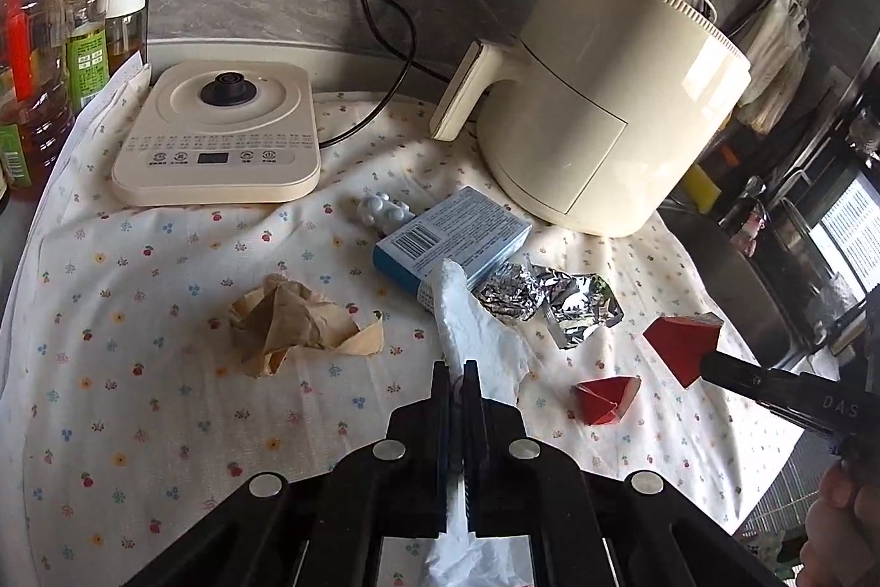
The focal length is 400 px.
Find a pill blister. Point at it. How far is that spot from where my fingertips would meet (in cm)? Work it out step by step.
Where the fingertips would meet: at (449, 376), depth ~ 13.1 cm
Pill blister: at (384, 210), depth ~ 28.7 cm
Forward = object depth - fingertip depth = 28.7 - 13.1 = 15.6 cm
Right of the fingertips ~ -4.8 cm
Down from the fingertips ~ -8.1 cm
Total distance = sqrt(forward**2 + right**2 + down**2) = sqrt(15.6**2 + (-4.8)**2 + (-8.1)**2) = 18.2 cm
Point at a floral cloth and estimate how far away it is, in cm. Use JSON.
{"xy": [162, 377], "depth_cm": 17.0}
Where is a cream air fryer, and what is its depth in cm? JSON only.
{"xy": [606, 112], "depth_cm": 29.0}
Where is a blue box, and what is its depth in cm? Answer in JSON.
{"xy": [452, 238], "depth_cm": 27.7}
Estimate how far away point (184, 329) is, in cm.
19.2
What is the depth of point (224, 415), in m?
0.17
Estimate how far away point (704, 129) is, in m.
0.31
